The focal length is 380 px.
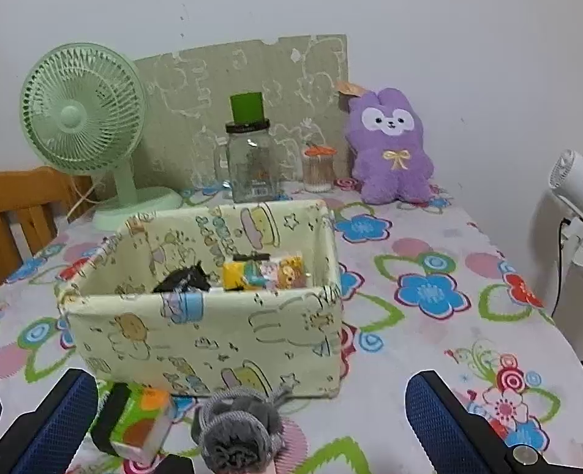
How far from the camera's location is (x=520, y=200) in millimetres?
741

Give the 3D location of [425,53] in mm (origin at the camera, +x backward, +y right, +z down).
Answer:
(-629, 263, -351)

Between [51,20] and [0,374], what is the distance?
71.2 cm

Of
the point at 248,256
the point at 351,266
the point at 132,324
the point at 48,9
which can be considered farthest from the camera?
the point at 48,9

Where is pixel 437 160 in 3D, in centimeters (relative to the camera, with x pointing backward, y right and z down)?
(-71.6, 29.8, -15.8)

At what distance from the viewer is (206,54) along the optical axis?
0.643 m

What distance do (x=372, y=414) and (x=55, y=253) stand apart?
542mm

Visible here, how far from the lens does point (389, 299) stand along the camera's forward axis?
367 mm

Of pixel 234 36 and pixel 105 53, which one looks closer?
pixel 105 53

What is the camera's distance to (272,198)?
0.617m

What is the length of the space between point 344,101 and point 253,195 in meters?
0.262

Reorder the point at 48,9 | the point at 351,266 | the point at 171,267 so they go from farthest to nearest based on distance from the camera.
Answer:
the point at 48,9
the point at 351,266
the point at 171,267

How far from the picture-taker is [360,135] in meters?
0.612

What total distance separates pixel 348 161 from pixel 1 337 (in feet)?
2.139

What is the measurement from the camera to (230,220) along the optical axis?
35.6cm

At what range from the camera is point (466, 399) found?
240 mm

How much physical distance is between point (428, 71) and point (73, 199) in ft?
2.538

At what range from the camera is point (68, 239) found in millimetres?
577

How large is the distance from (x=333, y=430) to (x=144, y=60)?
0.705m

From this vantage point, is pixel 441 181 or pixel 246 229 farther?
pixel 441 181

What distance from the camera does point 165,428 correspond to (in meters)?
0.230

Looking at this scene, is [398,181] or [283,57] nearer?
[398,181]

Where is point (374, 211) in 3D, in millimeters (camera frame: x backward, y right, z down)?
(-571, 128, -40)
